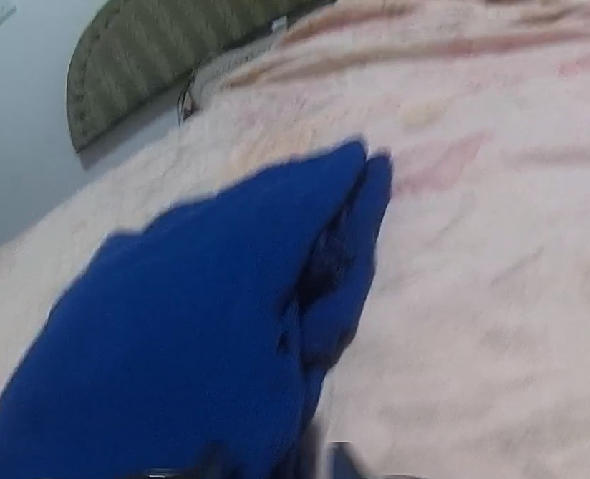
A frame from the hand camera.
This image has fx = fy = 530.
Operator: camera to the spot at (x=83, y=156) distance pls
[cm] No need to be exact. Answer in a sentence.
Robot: The spot at (x=83, y=156) lies at roughly 154 cm from the camera.
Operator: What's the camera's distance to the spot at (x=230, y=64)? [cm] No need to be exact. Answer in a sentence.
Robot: The spot at (x=230, y=64) lies at roughly 124 cm from the camera.
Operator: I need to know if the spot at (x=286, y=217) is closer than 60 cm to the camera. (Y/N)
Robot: Y
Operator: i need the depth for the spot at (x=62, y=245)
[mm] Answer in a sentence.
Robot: From the lens, the spot at (x=62, y=245) is about 600 mm away.
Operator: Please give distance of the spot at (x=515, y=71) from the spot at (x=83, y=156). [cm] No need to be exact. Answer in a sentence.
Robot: The Euclidean distance from the spot at (x=515, y=71) to the spot at (x=83, y=156) measures 145 cm.
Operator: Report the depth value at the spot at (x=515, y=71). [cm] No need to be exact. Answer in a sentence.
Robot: Along the camera's viewing axis, the spot at (x=515, y=71) is 32 cm out.
